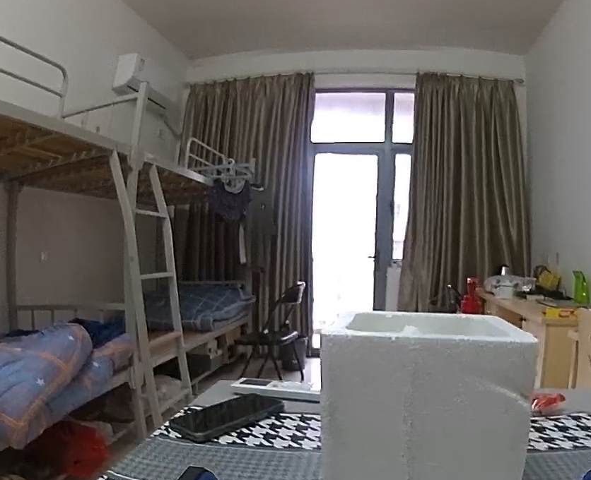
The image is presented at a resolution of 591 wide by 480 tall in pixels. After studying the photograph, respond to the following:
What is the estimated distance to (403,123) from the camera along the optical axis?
406.6 cm

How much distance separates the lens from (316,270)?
13.591 feet

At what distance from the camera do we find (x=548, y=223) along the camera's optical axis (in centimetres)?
307.7

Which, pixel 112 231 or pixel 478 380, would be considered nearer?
pixel 478 380

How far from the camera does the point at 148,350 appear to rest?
1.848 m

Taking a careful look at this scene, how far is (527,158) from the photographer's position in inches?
143.41

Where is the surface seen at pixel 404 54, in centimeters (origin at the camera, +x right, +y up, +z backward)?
(95.1, 188.1, -396.5)

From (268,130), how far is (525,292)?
108.09 inches

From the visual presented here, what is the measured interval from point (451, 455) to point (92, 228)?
3321 millimetres

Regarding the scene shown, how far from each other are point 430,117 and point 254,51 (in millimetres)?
1927

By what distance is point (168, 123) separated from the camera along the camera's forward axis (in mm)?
4130

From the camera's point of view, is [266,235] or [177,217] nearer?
[266,235]

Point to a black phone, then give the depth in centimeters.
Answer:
[226,415], 55.3 centimeters

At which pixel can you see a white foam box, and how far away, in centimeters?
[428,411], 31.0 centimeters

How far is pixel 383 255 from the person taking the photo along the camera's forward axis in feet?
13.157

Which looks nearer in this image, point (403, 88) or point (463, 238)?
point (463, 238)

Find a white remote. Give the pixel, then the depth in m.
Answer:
[262, 385], 0.683 m

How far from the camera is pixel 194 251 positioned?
4.224 metres

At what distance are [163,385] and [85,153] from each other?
131.7cm

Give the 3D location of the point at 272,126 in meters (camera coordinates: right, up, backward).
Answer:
(-0.255, 1.099, -4.137)

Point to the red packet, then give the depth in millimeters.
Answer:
(548,401), 523 millimeters
